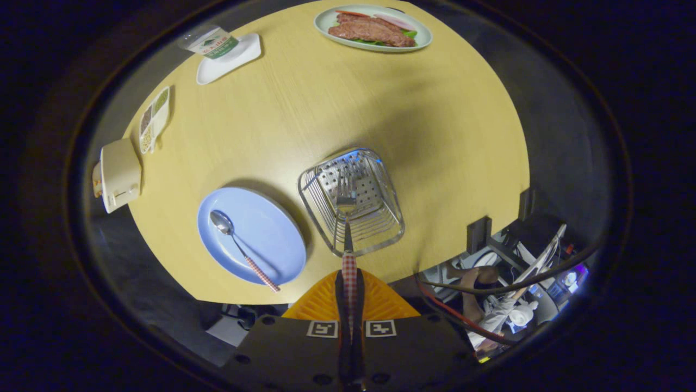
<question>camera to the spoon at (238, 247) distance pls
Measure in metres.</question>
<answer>I'd say 0.272 metres.</answer>
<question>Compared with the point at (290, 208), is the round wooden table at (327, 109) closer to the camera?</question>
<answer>yes</answer>
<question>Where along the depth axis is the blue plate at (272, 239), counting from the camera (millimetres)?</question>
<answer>The blue plate at (272, 239) sits about 272 millimetres away.</answer>
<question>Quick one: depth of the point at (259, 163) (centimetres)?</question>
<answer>I'd say 23.8 centimetres.</answer>
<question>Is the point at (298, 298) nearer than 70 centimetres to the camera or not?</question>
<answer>yes</answer>
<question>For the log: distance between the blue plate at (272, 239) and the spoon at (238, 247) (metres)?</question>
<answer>0.078 metres</answer>
